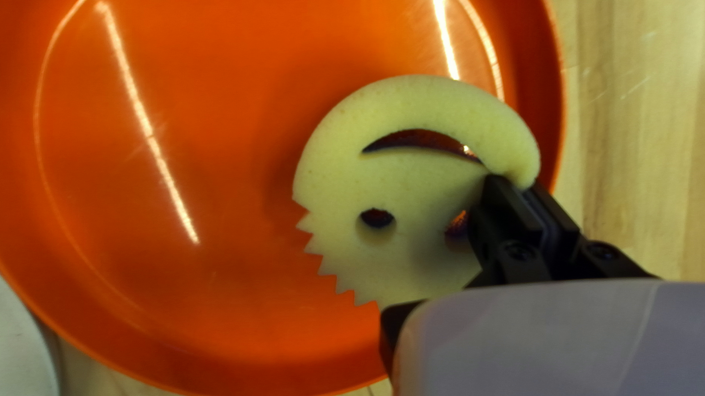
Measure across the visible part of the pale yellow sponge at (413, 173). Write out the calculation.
True span ≈ 10.1 cm
Edges: (342, 292), (468, 83)
Apparent span = √((468 − 342)² + (292 − 83)²) = 244 px
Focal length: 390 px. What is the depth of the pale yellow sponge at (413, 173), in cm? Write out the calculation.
Distance from the camera = focal length × true span / apparent span = 390 × 10.1 / 244 = 16.1 cm
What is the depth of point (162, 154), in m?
0.175
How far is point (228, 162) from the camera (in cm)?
18.1
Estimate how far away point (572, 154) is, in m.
0.214
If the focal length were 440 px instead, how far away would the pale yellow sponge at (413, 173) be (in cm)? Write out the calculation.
Distance from the camera = focal length × true span / apparent span = 440 × 10.1 / 244 = 18.2 cm
